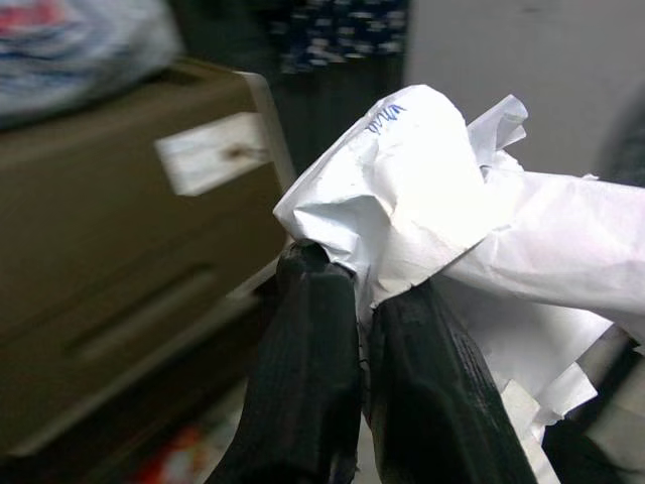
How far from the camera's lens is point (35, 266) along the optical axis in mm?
283

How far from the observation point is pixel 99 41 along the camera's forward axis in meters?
0.36

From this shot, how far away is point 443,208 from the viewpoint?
0.246 ft

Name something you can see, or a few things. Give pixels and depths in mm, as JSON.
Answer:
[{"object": "crumpled white paper", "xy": [423, 192], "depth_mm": 76}]

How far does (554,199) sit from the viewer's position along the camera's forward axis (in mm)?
80

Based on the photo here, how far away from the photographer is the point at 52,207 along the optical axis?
284 mm

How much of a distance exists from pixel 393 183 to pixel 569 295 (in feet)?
0.12

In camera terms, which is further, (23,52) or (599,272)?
(23,52)

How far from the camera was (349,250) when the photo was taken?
8.0cm

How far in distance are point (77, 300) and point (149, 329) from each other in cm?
6.5

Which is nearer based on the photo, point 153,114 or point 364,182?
point 364,182

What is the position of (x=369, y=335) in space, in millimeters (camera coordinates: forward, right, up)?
(74, 8, -17)

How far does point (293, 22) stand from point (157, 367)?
775 millimetres

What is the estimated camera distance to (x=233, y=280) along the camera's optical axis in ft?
1.33

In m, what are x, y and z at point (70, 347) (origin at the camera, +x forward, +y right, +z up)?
(0.308, -0.190, -0.082)

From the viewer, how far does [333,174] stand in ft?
0.28

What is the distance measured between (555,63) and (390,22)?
1.419 ft

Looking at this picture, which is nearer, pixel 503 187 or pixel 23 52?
pixel 503 187
